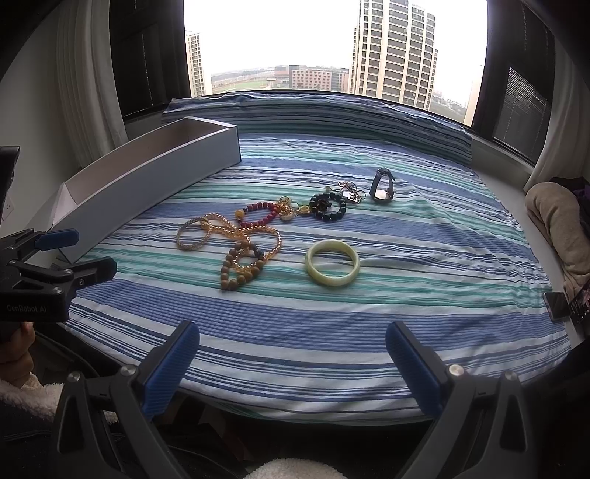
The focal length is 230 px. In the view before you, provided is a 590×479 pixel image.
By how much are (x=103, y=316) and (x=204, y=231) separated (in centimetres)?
23.0

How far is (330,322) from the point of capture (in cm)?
26.4

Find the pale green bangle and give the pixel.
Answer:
(333,262)

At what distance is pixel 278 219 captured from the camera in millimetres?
389

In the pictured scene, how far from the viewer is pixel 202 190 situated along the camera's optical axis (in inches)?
18.02

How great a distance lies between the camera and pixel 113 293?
27.7 cm

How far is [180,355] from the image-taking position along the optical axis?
0.092 metres

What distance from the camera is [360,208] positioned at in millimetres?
414

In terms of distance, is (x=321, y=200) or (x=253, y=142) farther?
(x=253, y=142)

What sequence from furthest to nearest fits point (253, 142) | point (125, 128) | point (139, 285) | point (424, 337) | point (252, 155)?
point (125, 128), point (253, 142), point (252, 155), point (139, 285), point (424, 337)

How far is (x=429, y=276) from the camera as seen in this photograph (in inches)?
12.00

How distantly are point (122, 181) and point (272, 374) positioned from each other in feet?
1.418

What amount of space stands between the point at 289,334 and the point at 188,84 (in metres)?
1.046

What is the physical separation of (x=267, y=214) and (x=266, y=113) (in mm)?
486

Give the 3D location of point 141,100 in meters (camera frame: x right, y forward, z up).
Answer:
(-0.735, 0.728, 0.753)

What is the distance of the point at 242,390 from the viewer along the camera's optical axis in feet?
0.681

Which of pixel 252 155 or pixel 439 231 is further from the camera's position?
pixel 252 155

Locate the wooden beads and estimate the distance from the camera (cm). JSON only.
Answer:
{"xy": [236, 270], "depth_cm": 31.3}

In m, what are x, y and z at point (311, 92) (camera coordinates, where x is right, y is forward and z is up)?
(0.074, 0.688, 0.607)
